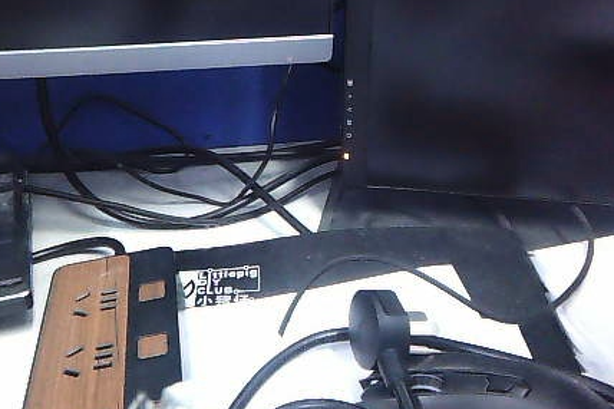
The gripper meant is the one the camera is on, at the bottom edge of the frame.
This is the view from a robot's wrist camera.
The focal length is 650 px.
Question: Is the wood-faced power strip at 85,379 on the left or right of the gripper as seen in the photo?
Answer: Left!

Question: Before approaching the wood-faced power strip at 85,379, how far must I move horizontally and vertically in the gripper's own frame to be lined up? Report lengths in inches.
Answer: It's 2.0 in left and 6.3 in down in the gripper's frame.

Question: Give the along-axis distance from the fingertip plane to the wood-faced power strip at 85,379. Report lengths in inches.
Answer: The wood-faced power strip at 85,379 is 5.2 in ahead.

